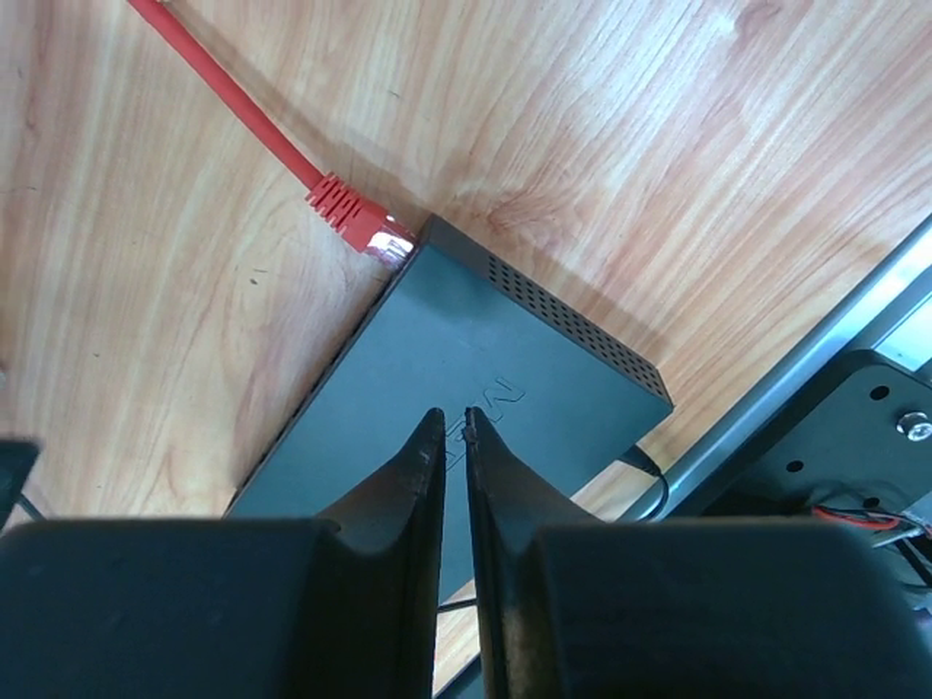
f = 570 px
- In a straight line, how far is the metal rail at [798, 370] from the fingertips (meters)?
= 0.136
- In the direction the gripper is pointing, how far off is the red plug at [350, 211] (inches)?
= 2.2
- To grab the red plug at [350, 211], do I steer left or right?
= left
